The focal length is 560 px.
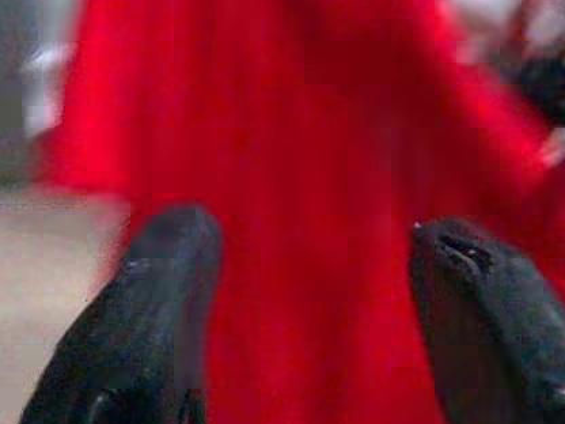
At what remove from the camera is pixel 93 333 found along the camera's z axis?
64mm

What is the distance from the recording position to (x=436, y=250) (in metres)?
0.087

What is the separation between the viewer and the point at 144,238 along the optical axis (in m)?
0.081

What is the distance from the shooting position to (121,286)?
0.070 m

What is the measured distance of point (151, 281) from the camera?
0.072 metres

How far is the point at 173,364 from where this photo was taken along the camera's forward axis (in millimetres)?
67

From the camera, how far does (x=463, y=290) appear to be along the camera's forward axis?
76 mm

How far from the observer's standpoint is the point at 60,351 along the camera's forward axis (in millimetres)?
64

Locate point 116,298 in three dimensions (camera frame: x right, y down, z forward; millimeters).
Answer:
(-21, 11, 69)

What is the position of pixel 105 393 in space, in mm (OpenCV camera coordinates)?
(-19, 19, 58)

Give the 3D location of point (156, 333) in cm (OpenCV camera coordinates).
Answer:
(-1.5, 1.4, 6.5)

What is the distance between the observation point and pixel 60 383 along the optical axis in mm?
60
